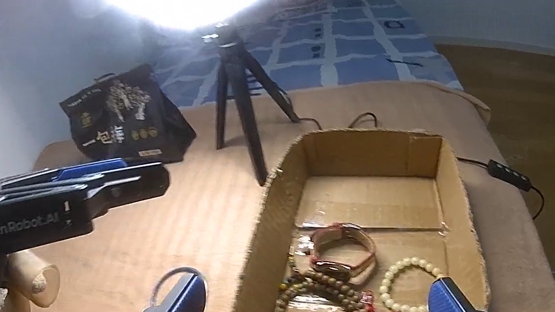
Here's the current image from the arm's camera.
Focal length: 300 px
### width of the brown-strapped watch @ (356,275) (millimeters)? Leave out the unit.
64

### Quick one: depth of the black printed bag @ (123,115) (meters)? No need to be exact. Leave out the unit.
0.41

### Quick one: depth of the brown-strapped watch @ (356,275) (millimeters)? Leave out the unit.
262

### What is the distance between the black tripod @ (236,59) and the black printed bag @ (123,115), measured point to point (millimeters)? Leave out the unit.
234

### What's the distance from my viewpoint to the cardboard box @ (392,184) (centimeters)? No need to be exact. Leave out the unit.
34

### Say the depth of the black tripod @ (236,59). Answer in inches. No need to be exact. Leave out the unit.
13

